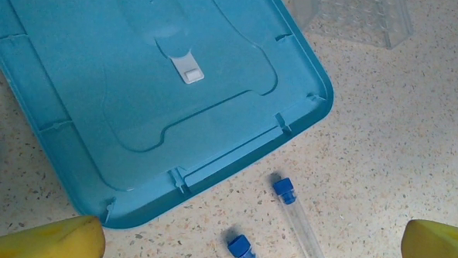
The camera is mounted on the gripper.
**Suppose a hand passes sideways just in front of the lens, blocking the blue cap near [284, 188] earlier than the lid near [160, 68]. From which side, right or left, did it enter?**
right

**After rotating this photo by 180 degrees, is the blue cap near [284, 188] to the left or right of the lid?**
left

